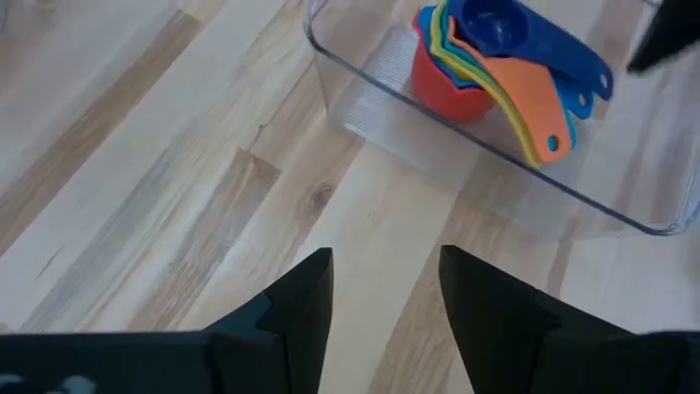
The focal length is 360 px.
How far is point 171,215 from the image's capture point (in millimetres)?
263

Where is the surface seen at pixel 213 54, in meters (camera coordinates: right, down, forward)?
(-0.122, -0.127, 0.306)

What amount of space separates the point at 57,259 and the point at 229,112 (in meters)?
0.162

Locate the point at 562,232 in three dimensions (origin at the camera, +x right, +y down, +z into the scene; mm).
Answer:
(169, 26, 285)

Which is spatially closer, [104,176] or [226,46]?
[104,176]

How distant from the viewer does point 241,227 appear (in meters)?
0.265

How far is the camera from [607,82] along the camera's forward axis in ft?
0.850

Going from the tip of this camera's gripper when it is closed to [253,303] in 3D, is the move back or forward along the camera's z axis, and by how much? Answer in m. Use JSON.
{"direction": "back", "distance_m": 0.041}

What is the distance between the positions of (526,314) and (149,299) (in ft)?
0.837

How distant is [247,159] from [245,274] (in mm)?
90

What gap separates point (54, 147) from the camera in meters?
0.270

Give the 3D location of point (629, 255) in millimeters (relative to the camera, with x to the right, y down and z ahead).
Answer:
(224, 44, 284)

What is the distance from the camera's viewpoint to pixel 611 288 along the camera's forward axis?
0.902ft

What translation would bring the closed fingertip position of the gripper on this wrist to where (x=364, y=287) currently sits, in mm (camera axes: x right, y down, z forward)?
(-2, 44, 150)

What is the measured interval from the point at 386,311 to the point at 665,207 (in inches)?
10.15

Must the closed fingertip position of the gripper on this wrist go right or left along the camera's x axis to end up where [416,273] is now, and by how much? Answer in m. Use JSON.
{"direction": "right", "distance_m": 0.037}

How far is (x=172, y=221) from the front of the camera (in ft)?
0.857

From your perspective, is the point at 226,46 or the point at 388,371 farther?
the point at 226,46

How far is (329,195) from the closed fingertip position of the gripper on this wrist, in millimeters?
172

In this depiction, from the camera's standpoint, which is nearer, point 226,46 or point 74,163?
point 74,163

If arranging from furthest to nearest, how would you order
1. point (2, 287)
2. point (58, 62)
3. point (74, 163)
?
point (58, 62)
point (74, 163)
point (2, 287)

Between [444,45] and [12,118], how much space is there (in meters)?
0.334

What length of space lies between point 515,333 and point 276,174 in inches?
9.31

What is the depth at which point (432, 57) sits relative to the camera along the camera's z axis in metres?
0.260

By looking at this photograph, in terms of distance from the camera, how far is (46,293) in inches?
9.44

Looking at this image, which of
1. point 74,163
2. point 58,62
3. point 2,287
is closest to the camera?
point 2,287

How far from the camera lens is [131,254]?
0.252 metres
